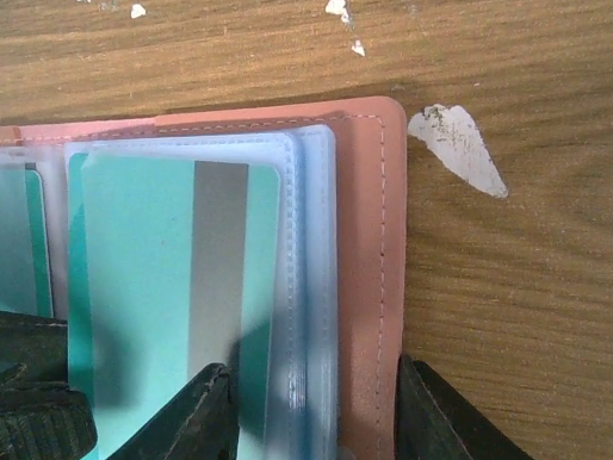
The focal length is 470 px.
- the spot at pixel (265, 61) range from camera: 101 millimetres
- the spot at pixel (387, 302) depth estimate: 95 millimetres
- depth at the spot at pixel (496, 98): 85 millimetres
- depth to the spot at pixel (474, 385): 92 millimetres
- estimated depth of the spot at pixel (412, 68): 90 millimetres
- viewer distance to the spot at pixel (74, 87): 119 millimetres
